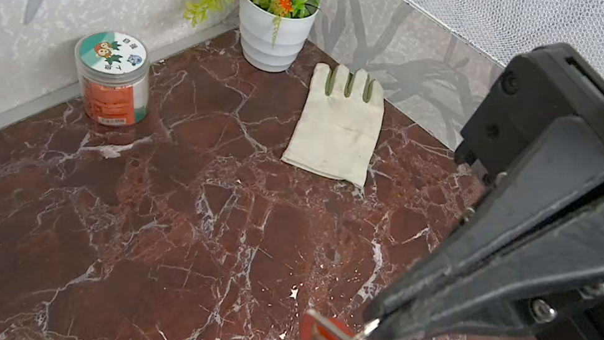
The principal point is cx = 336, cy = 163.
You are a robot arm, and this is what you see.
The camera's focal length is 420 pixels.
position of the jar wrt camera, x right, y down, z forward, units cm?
(-28.1, -13.1, 52.6)
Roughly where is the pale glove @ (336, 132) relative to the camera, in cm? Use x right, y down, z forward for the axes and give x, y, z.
(0.0, -5.1, 68.4)
